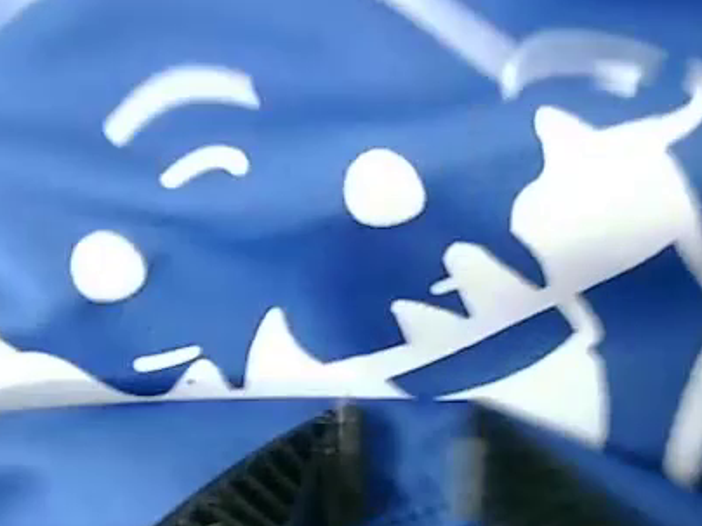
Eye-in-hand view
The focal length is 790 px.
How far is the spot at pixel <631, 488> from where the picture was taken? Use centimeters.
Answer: 12.6 cm.
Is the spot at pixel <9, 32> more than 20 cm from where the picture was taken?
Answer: No.
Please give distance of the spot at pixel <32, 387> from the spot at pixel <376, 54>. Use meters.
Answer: 0.085 m.
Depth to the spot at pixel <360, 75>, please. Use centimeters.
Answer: 12.6 cm.
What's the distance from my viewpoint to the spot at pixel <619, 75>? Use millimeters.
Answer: 120 mm.
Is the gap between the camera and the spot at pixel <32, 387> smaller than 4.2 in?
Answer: No.
